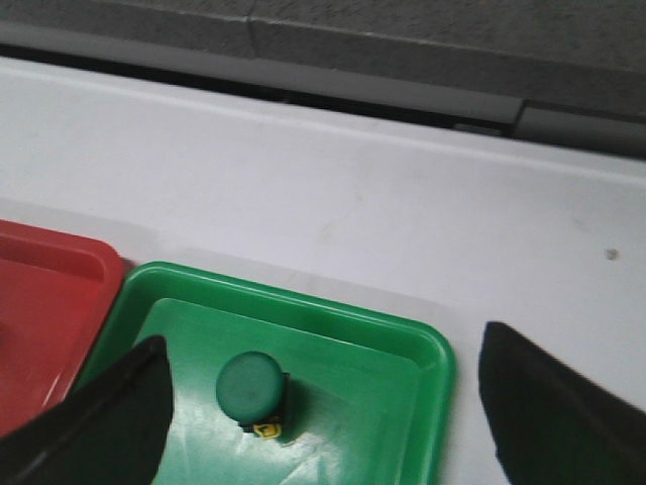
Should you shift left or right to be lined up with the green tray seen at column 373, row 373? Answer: Right.
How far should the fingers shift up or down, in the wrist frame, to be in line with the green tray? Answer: 146 millimetres down.
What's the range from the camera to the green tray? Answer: 351 millimetres.
